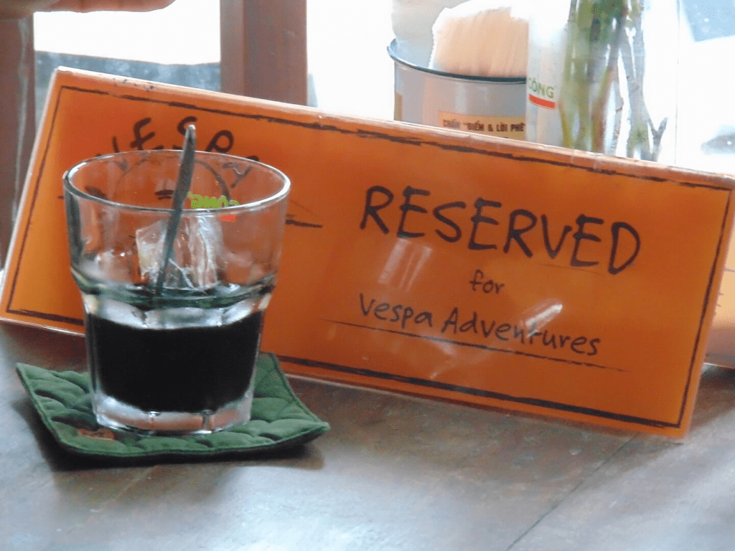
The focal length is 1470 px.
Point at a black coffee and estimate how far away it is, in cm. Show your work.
Pixel: (174, 364)
Edges: (91, 364), (254, 364)
Size in pixels = 254 - 91 = 163 px
Physical size ≈ 5.9 cm
Depth = focal length * physical size / size in pixels = 1470 * 5.9 / 163 = 53.2 cm
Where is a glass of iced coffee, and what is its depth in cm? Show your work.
Pixel: (176, 298)
Edges: (172, 432), (174, 151)
Size in pixels = sqrt((174 - 172)^2 + (432 - 151)^2) = 281 px
Physical size ≈ 10.2 cm
Depth = focal length * physical size / size in pixels = 1470 * 10.2 / 281 = 53.4 cm
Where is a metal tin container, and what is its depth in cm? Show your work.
Pixel: (459, 100)
Edges: (395, 85), (525, 115)
Size in pixels = sqrt((525 - 395)^2 + (115 - 85)^2) = 133 px
Physical size ≈ 6.0 cm
Depth = focal length * physical size / size in pixels = 1470 * 6.0 / 133 = 66.3 cm
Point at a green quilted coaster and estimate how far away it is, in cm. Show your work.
Pixel: (98, 440)
Edges: (36, 409), (328, 425)
Size in pixels = sqrt((328 - 36)^2 + (425 - 409)^2) = 292 px
Physical size ≈ 10.6 cm
Depth = focal length * physical size / size in pixels = 1470 * 10.6 / 292 = 53.4 cm
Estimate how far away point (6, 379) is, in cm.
57.5
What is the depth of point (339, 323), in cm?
59.6
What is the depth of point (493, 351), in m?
0.580
